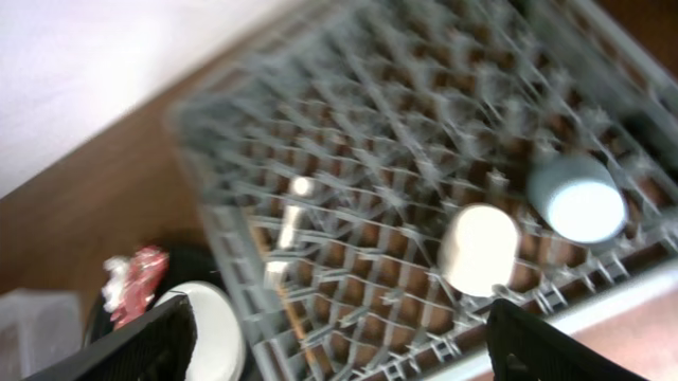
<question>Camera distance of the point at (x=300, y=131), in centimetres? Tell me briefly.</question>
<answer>In camera coordinates, the point at (x=300, y=131) has a depth of 51.8cm.</answer>
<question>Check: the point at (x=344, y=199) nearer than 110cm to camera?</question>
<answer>Yes.</answer>
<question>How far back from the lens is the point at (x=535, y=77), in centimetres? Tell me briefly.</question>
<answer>From the viewpoint of this photo, the point at (x=535, y=77) is 42.3cm away.</answer>
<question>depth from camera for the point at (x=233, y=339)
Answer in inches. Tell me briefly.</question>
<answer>The distance between the lens and the point at (x=233, y=339) is 19.9in.</answer>
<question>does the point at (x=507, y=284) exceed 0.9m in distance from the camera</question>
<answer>No.</answer>
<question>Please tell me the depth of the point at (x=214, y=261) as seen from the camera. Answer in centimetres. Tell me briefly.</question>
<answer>The distance from the camera to the point at (x=214, y=261) is 53.8cm.</answer>
